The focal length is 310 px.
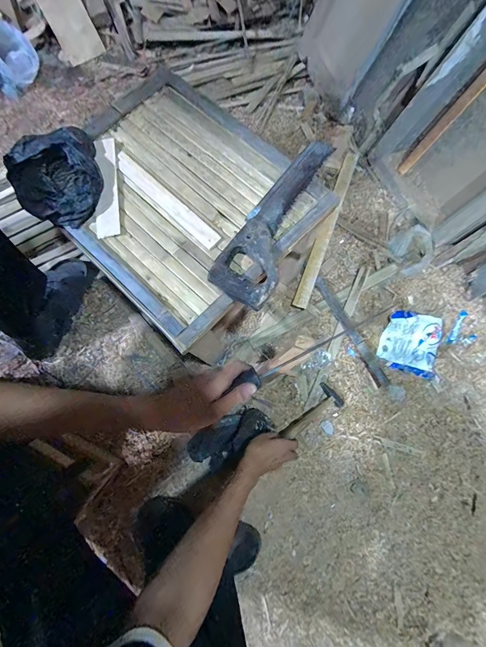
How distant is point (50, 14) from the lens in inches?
42.78

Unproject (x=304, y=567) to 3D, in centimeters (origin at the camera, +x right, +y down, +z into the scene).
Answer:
(13.5, 53.8, 66.1)

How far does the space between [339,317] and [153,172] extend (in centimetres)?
53.8

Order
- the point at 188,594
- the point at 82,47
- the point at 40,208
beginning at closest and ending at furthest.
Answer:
the point at 188,594, the point at 40,208, the point at 82,47

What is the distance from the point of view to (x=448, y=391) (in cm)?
74.7

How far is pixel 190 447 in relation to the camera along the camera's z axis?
728mm

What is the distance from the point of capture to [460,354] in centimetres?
77.5

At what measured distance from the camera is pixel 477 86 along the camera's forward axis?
0.70 metres

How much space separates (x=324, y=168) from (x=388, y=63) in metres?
0.29

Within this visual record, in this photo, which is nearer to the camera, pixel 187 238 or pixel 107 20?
pixel 187 238

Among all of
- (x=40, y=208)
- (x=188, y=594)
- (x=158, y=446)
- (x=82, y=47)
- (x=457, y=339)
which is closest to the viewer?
(x=188, y=594)

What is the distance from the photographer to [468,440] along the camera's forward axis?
70.8cm

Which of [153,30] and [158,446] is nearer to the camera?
[158,446]

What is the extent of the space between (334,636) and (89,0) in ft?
6.44

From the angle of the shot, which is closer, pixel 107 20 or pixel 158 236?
pixel 158 236

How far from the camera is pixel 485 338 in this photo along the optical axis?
791 millimetres

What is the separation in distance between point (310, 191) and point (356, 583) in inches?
31.74

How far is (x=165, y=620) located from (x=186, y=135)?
26.97 inches

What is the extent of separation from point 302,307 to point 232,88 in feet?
2.73

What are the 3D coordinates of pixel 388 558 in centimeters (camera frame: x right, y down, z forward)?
(31.8, 51.3, 65.1)

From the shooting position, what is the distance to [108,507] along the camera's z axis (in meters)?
0.66

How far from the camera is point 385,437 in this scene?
2.353 feet

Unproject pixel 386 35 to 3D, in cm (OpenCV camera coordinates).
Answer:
(38.3, -76.7, 84.1)
